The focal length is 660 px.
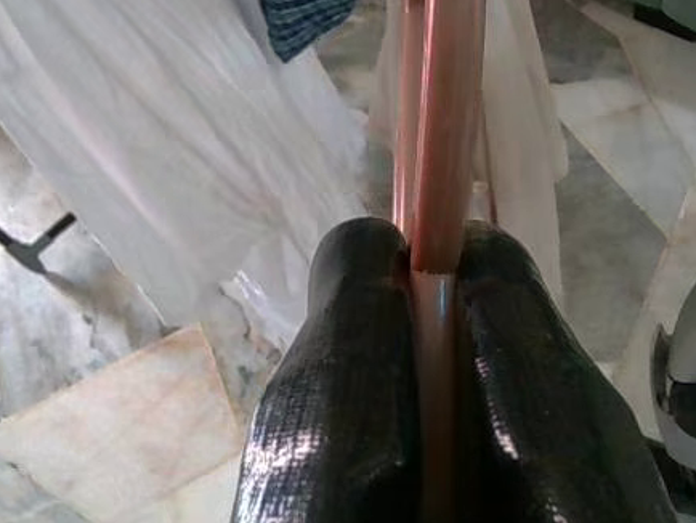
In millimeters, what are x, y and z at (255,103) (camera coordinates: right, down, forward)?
(-68, -117, 479)

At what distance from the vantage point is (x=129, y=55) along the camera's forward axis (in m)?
0.40

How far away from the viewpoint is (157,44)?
412mm

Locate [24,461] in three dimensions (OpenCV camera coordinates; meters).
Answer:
(-0.430, 0.265, 0.905)

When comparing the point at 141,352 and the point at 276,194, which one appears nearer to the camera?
the point at 276,194

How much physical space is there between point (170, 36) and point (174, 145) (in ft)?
0.24

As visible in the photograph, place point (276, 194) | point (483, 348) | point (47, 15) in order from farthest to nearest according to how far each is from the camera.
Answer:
point (276, 194)
point (47, 15)
point (483, 348)

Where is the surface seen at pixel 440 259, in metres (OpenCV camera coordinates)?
(0.011, 0.000, 0.079)

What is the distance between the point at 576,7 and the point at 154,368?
0.90 metres

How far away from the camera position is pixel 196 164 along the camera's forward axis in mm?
462

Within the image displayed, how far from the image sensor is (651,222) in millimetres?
866

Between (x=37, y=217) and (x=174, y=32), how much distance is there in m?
0.81

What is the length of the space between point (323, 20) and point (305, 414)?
18.60 inches

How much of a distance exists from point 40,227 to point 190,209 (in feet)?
2.41

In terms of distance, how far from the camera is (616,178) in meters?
0.91

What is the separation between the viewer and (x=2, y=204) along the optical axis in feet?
3.74

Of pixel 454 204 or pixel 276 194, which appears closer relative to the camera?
pixel 454 204

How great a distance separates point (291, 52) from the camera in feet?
1.62

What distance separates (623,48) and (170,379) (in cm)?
86.0

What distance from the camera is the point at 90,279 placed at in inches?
40.25

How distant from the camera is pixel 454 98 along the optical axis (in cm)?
7.4

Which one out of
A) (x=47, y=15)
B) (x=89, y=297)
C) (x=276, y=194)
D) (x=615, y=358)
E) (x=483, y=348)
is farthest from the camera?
(x=89, y=297)

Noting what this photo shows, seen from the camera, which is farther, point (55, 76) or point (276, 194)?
point (276, 194)
